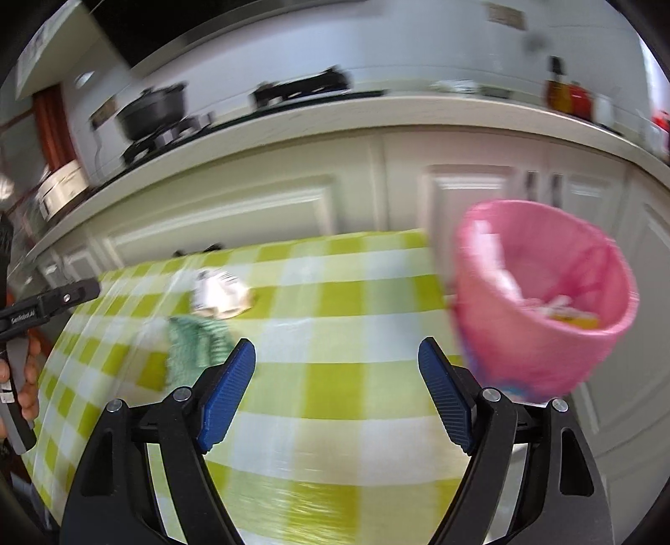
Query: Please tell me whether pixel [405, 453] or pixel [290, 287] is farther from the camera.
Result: Pixel [290, 287].
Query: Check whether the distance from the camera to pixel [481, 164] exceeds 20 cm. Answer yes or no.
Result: Yes.
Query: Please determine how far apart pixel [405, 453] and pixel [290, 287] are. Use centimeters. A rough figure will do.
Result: About 24 cm.
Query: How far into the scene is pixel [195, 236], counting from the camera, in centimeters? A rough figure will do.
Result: About 45 cm.
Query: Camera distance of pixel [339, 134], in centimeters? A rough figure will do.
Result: About 32 cm.
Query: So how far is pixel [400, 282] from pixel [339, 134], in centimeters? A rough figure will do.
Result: About 22 cm.
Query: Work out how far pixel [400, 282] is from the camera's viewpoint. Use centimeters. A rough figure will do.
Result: About 31 cm.
